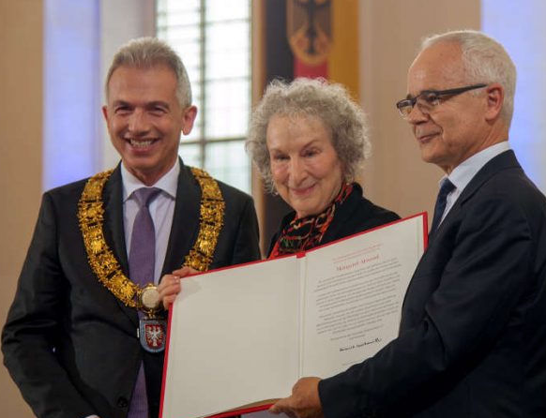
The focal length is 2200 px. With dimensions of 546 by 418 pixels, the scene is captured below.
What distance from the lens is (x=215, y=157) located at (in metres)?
25.9

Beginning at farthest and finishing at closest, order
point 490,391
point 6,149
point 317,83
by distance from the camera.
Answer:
point 6,149 > point 317,83 > point 490,391

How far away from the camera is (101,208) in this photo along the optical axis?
7.39 meters

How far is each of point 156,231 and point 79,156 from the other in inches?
659

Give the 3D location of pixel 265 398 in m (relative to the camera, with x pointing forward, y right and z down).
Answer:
(6.35, -0.02, 0.55)

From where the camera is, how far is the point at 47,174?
23.2m

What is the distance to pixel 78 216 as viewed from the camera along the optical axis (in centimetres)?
735

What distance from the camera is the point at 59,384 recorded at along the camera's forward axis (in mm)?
6848

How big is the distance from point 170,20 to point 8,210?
4604mm

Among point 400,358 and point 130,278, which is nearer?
point 400,358

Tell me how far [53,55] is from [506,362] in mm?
18697

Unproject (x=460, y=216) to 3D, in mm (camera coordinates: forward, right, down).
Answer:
(5700, 486, 21)

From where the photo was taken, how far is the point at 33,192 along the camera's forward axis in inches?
908

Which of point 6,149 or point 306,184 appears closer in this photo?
point 306,184

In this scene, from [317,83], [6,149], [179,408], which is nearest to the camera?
[179,408]

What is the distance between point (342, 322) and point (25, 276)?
4.25ft

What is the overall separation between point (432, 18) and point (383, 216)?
15.3 metres

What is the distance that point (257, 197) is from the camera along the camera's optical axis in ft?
74.1

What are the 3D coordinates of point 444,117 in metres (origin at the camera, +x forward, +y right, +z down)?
(6.07, 0.47, -0.25)

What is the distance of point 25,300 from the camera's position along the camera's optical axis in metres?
7.08

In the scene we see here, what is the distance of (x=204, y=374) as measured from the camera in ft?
21.9

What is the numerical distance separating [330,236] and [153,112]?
29.2 inches
